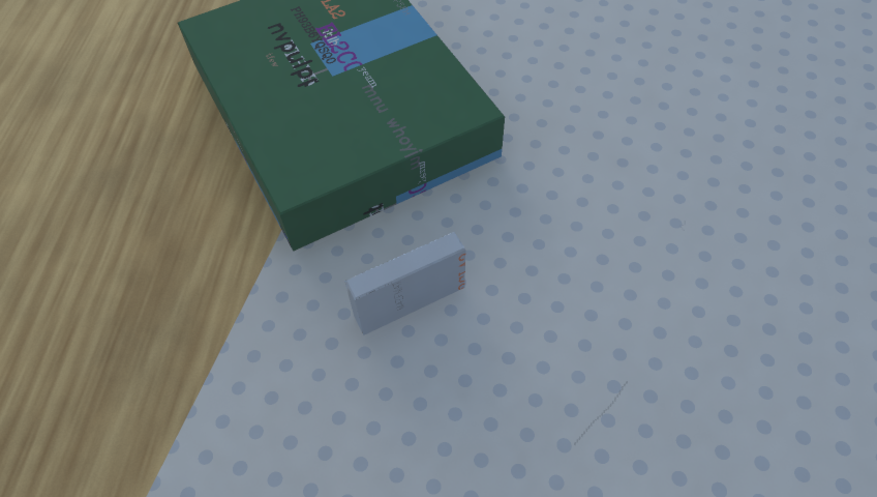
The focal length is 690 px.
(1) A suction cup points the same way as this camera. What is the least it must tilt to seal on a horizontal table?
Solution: 33 degrees
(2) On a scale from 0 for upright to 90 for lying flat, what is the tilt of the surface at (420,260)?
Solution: 89 degrees
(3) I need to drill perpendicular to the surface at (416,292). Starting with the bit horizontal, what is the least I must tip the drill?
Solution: 0 degrees
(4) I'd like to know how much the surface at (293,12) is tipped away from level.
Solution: 0 degrees
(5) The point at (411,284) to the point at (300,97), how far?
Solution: 5.0 in
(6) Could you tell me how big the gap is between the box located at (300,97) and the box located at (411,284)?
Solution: 1.9 in
